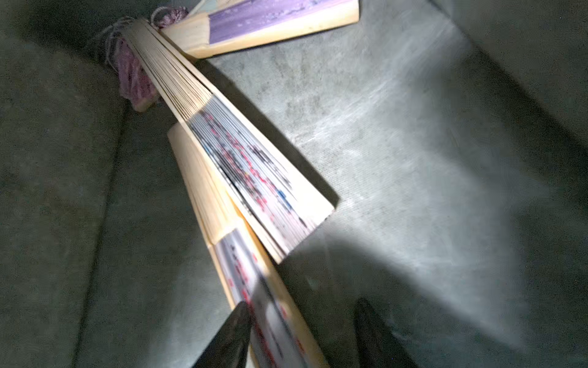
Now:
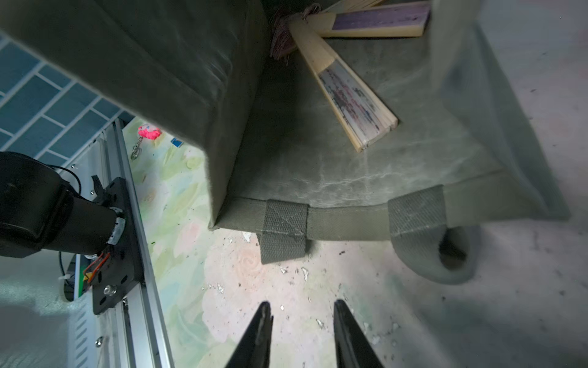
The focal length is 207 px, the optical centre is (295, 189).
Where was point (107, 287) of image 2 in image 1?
out of view
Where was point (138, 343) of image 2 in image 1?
out of view
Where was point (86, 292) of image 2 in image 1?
out of view
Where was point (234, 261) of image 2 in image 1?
out of view
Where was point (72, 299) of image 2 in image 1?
out of view
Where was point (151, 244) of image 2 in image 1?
out of view
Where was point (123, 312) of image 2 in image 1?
out of view
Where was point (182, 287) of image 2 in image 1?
out of view
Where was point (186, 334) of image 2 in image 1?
out of view
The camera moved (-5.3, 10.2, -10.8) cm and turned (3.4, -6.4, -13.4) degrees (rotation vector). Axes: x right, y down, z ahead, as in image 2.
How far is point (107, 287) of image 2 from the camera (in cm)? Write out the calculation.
Same point in image 1: out of view, so can't triangulate
Depth ≈ 25.0 cm
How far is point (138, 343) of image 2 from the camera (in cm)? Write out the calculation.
Same point in image 1: out of view, so can't triangulate
Depth ≈ 22.2 cm
